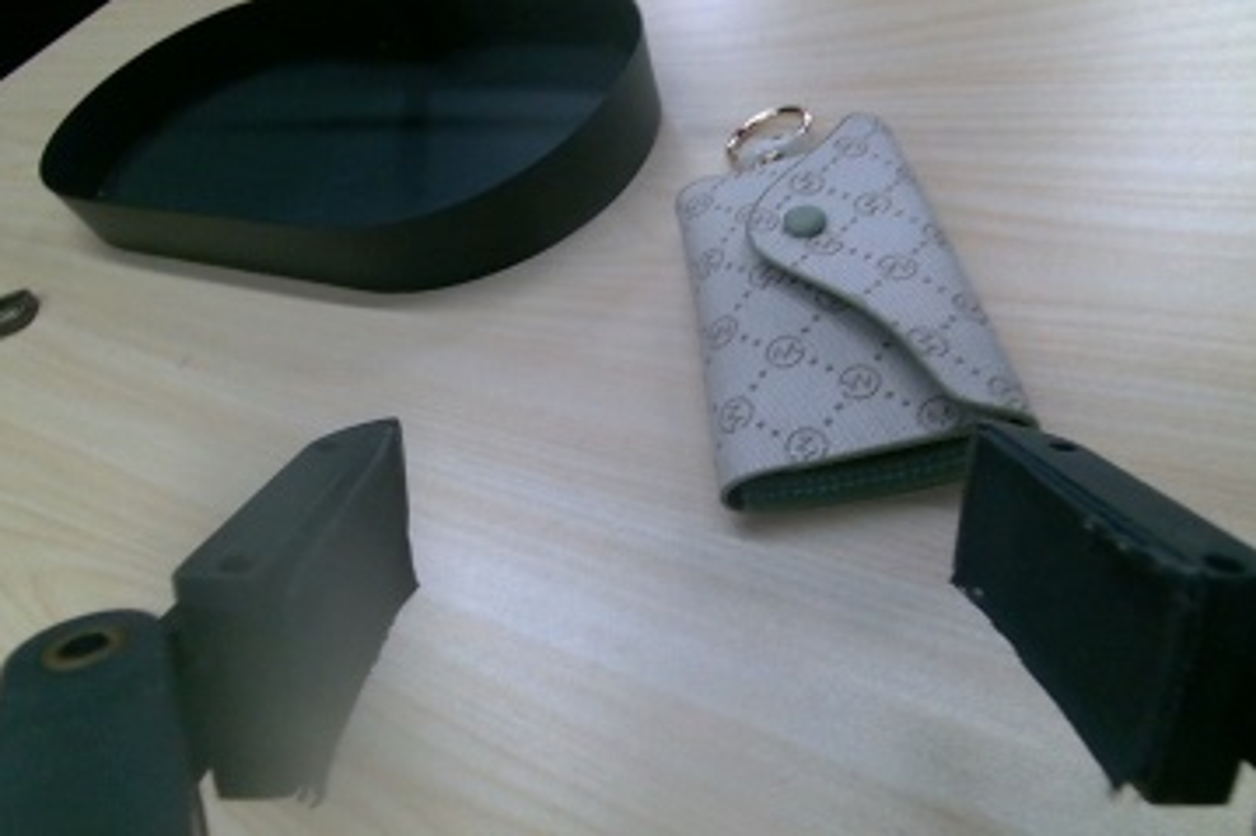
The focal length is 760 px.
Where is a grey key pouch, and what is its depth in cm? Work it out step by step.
Position in the image: (844, 313)
Edges: (699, 321), (968, 278)
Span in the image = √((968 - 699)² + (321 - 278)²) = 272 px
Real span ≈ 6.1 cm
Distance = focal length · real span / span in the image = 760 · 6.1 / 272 = 17.0 cm
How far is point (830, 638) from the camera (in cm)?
15.2
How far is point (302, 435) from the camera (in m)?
0.228
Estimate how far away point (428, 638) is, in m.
0.176
